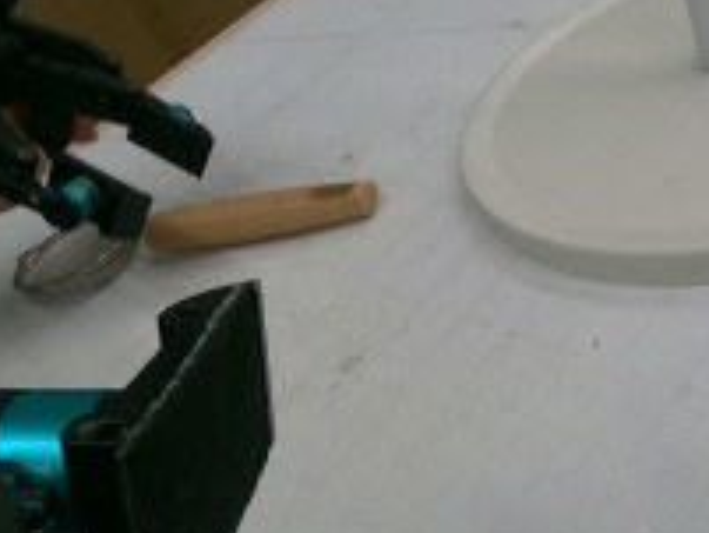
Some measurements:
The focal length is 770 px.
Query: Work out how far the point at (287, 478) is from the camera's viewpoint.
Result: 22.7cm
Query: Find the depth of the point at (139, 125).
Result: 37.1cm
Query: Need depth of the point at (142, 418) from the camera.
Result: 7.3cm
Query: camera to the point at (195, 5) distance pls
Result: 208.2cm
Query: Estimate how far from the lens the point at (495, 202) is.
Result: 26.2cm
